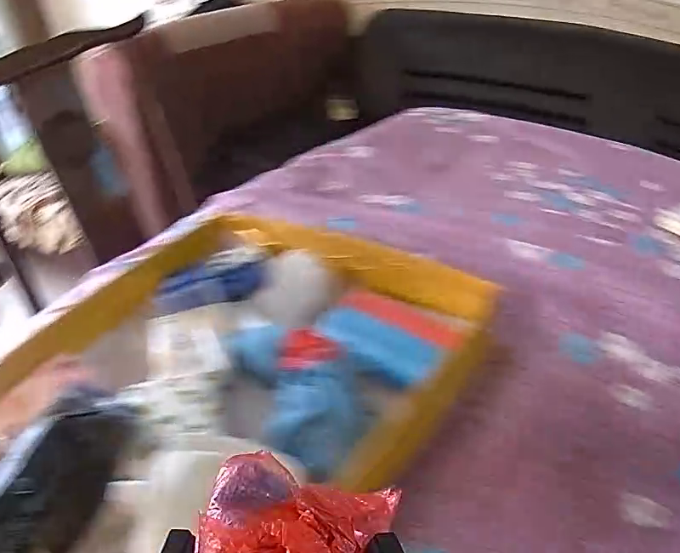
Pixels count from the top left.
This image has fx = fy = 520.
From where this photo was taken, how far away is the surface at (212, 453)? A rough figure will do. I'd say 205 mm.
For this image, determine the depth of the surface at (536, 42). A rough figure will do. That's 1382 mm.
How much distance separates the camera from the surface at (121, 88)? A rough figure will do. The camera is 1239 mm from the surface at (121, 88).
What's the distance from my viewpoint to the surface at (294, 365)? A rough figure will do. Looks like 266 mm.
